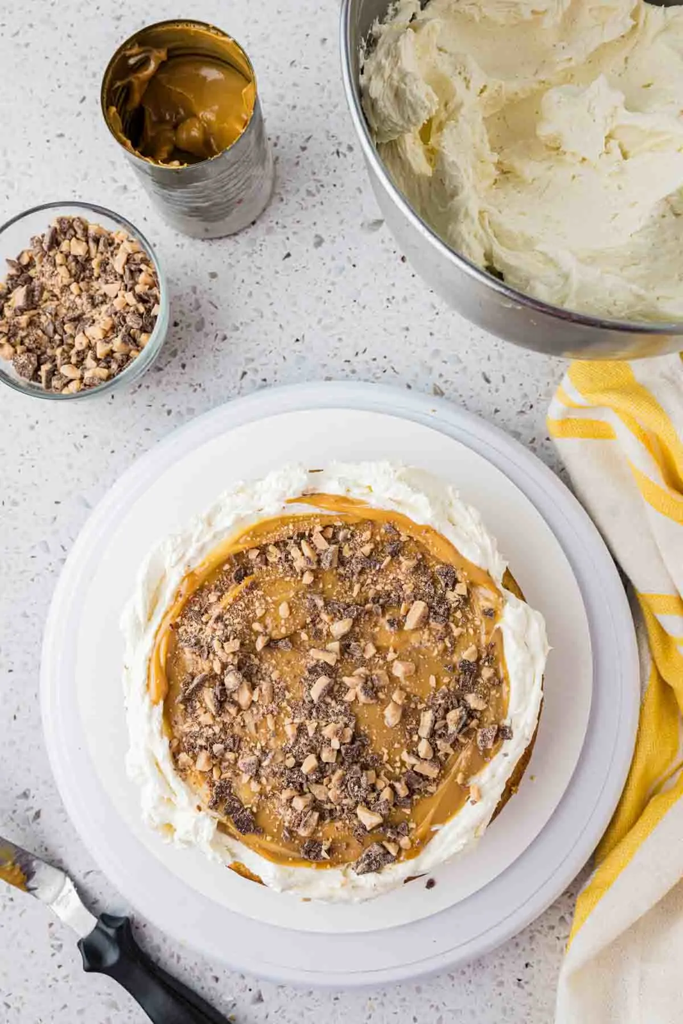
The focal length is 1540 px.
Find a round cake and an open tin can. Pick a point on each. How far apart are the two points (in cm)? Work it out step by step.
Round cake: at (332, 681), depth ≈ 70.1 cm
Open tin can: at (212, 164), depth ≈ 71.9 cm
Offset across the image ≈ 24.6 cm
Depth offset = 71.9 - 70.1 = 1.8 cm
Straight-line distance = √(offset across the image² + depth offset²) = √(24.6² + 1.8²) = 24.7 cm
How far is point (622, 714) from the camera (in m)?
0.744
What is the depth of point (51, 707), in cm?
75.9
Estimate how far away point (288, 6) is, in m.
0.813
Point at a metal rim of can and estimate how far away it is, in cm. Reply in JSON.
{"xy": [136, 38], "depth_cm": 74.0}
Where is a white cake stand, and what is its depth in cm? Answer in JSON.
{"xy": [553, 768], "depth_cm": 73.6}
